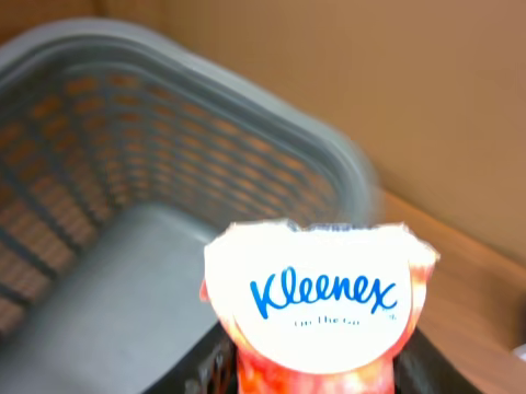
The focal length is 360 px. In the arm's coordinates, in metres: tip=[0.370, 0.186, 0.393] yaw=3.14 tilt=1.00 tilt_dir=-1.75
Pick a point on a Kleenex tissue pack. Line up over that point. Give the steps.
Kleenex tissue pack: pixel (321, 294)
Going straight down, the gripper lands at: (313, 323)
Gap right in the image: about -0.008 m, after correcting for the viewing angle (in raw pixels, the point is right of the landing spot)
Gap up in the image: about -0.001 m
Image right, in the arm's axes = (cos(yaw), sin(yaw)) = (cos(3.14), sin(3.14)) = (-1.000, 0.002)
Image up, in the arm's axes = (-sin(yaw), cos(yaw)) = (-0.002, -1.000)
Move = gap right * image right + gap up * image up = -0.008 * (-1.000, 0.002) + (-0.001) * (-0.002, -1.000) = (0.008, 0.001) m
New position = tip + move = (0.370, 0.186) + (0.008, 0.001) = (0.378, 0.187) m
Length of the move = sqrt(0.008^2 + 0.001^2) = 0.008 m
Lined up before moving (within 0.02 m)? 0.008 < 0.02, so yes
